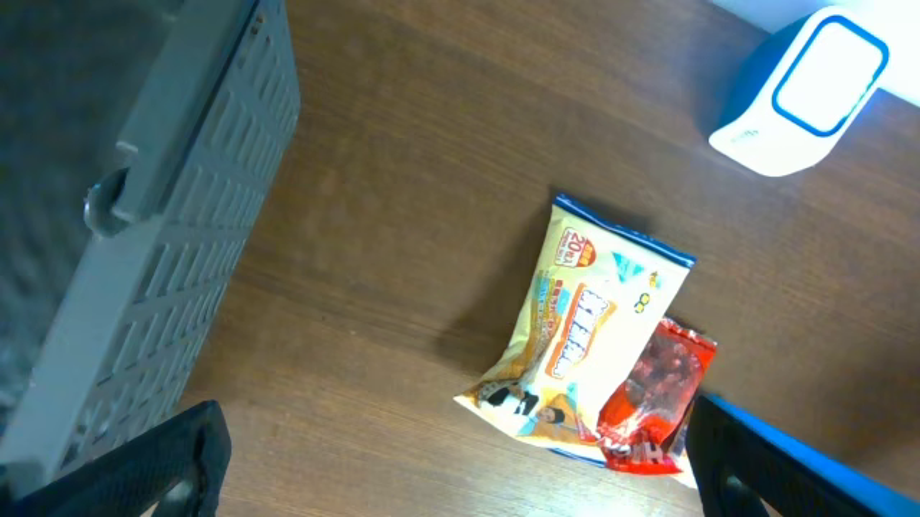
Q: Is the yellow snack packet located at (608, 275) still farther away than 26 inches along the line the tool tip is pointing?
A: Nope.
Q: Determine whether the yellow snack packet is positioned to the right of the gripper in the frame.
A: Yep.
